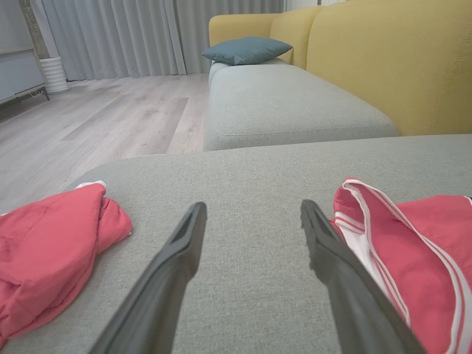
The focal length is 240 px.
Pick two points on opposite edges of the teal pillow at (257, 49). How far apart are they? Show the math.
Actual span ≈ 65.7 cm
Opposite edges: (202, 53), (292, 47)
Span in the image = √((292 − 202)² + (53 − 47)²) = 90 px
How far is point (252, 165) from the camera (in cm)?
39.8
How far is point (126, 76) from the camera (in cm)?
338.2
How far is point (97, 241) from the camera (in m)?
0.24
